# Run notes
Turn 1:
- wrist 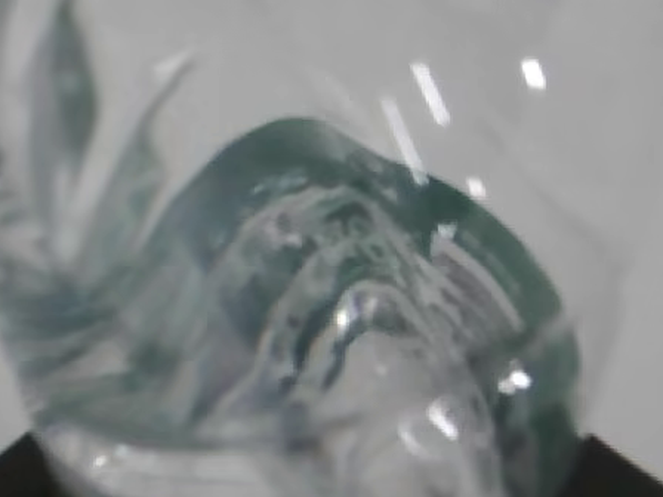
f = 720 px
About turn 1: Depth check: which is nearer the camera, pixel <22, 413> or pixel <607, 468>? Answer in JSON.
{"estimate": "pixel <607, 468>"}
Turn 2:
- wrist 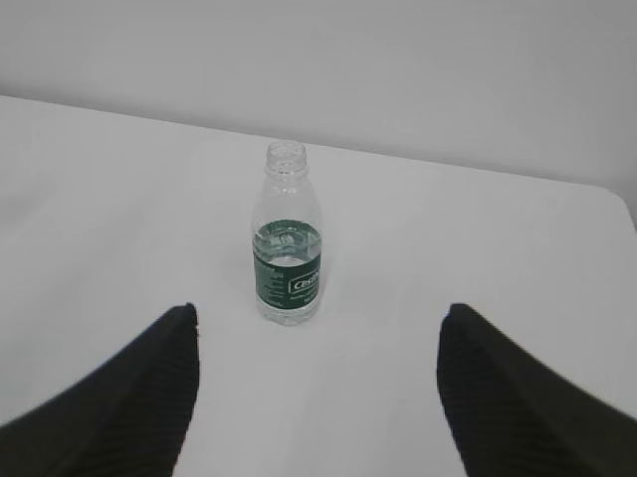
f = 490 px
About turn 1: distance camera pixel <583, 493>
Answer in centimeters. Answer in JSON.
{"estimate_cm": 7.7}
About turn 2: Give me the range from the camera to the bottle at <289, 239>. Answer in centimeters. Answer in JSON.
{"estimate_cm": 38.7}
